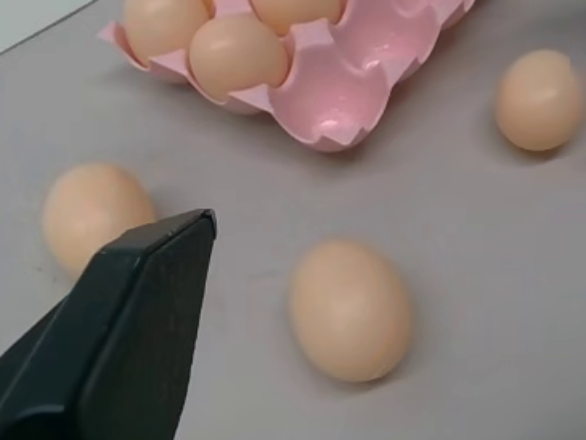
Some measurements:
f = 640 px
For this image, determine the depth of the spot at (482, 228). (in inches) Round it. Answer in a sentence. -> Measured from the camera, the spot at (482, 228) is 9 inches away.
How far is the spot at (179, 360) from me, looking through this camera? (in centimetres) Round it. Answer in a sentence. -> The camera is separated from the spot at (179, 360) by 8 centimetres.
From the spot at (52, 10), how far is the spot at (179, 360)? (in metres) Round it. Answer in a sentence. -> The straight-line distance between the spot at (52, 10) and the spot at (179, 360) is 0.32 metres.
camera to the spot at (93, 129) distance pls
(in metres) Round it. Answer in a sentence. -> The camera sees the spot at (93, 129) at a depth of 0.29 metres.
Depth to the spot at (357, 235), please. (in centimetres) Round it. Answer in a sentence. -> Looking through the camera, the spot at (357, 235) is about 24 centimetres away.
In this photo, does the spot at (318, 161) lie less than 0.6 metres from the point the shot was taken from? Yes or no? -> Yes.
